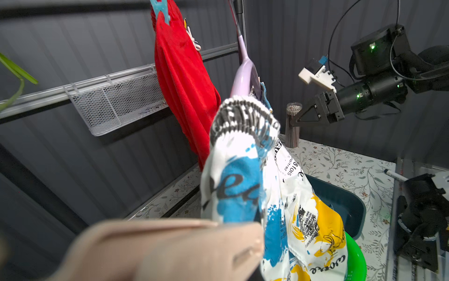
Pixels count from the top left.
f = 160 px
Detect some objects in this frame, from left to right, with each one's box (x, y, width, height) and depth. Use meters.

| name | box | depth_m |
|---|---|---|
| dark teal plastic basin | [306, 175, 60, 65] | 0.482 |
| green plastic bowl | [345, 233, 22, 48] | 0.312 |

